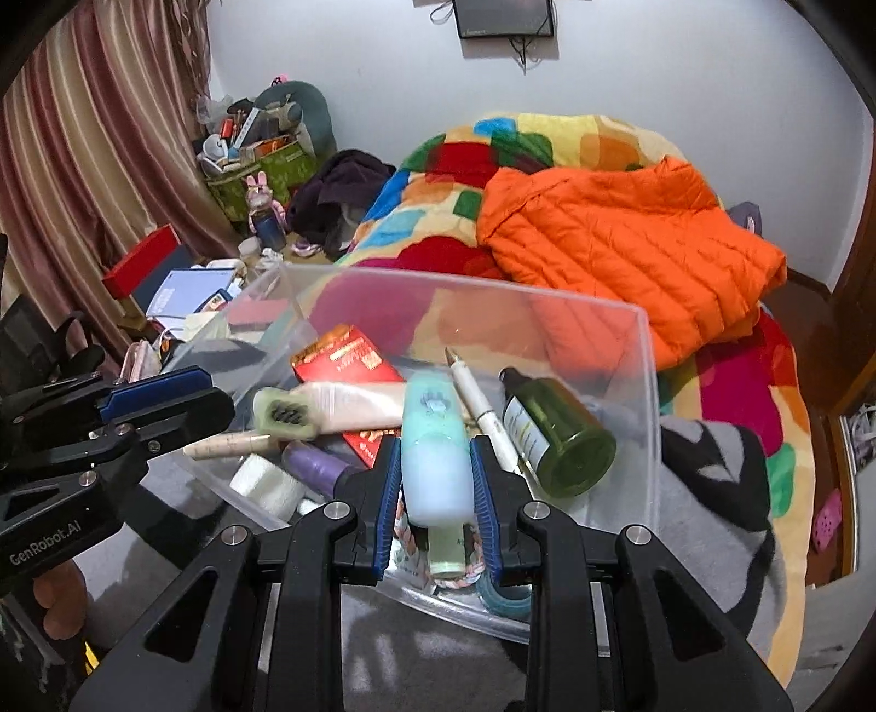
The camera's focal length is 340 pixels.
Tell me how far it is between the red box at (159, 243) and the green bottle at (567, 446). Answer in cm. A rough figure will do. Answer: Roughly 119 centimeters.
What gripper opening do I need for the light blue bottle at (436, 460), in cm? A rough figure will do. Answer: Roughly 2 centimeters.
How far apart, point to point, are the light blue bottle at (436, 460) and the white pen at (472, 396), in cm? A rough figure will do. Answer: Roughly 8 centimeters.
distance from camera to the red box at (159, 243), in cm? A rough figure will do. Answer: Roughly 77 centimeters.
